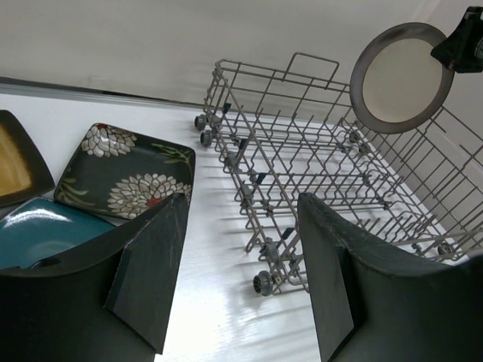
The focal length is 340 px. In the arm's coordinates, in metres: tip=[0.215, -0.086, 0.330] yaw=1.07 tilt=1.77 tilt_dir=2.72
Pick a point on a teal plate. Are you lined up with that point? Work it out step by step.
Teal plate: at (43, 228)
Spot straight below the gripper: below the picture
Gap right in the picture ≈ -0.159 m
Gap up in the picture ≈ 0.165 m
Picture right, in the arm's axes = (cos(yaw), sin(yaw)) = (cos(1.07), sin(1.07)) = (0.480, 0.877)
Picture up, in the arm's axes = (-sin(yaw), cos(yaw)) = (-0.877, 0.480)
Move = gap right * picture right + gap up * picture up = -0.159 * (0.480, 0.877) + 0.165 * (-0.877, 0.480) = (-0.221, -0.060) m
New position = tip + move = (0.215, -0.086) + (-0.221, -0.060) = (-0.006, -0.146) m
Distance to move = sqrt((-0.221)^2 + (-0.060)^2) = 0.229 m
Lined up (within 0.02 m)? 0.229 >= 0.02, so no
